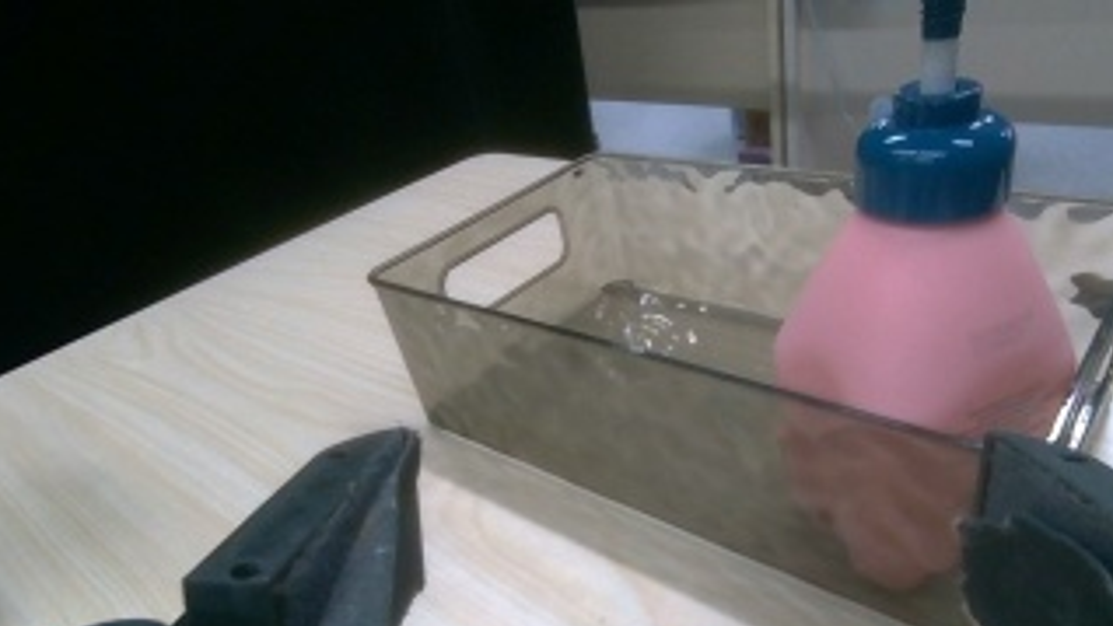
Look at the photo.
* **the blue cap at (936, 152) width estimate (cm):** 4
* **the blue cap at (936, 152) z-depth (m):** 0.18
